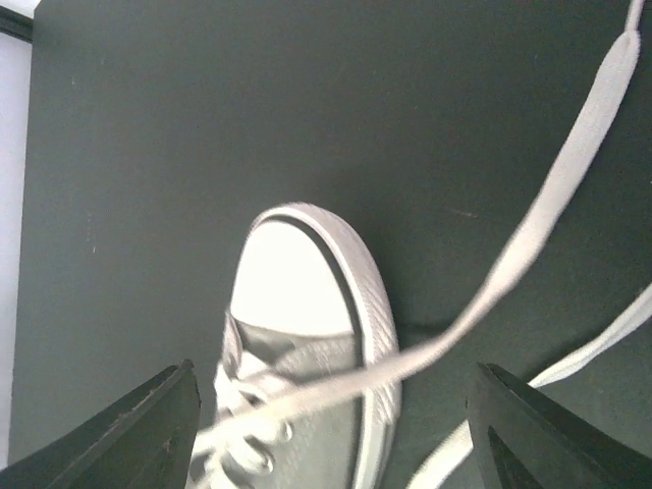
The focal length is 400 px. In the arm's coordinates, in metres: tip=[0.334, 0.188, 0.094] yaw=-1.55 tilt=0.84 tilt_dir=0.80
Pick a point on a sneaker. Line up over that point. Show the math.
Sneaker: pixel (309, 315)
Where the gripper would land: (466, 343)
Error right in the picture ≈ -0.053 m
Error up in the picture ≈ 0.011 m
Picture right, in the arm's axes = (cos(yaw), sin(yaw)) = (cos(-1.55), sin(-1.55)) = (0.021, -1.000)
Picture up, in the arm's axes = (-sin(yaw), cos(yaw)) = (1.000, 0.021)
Move = error right · picture right + error up · picture up = -0.053 · (0.021, -1.000) + 0.011 · (1.000, 0.021) = (0.010, 0.053) m
Target = tip + move = (0.334, 0.188) + (0.010, 0.053) = (0.344, 0.241) m
Distance to move = √(0.010² + 0.053²) = 0.054 m
Lined up to begin with (within 0.02 m)? 0.054 ≥ 0.02, so no
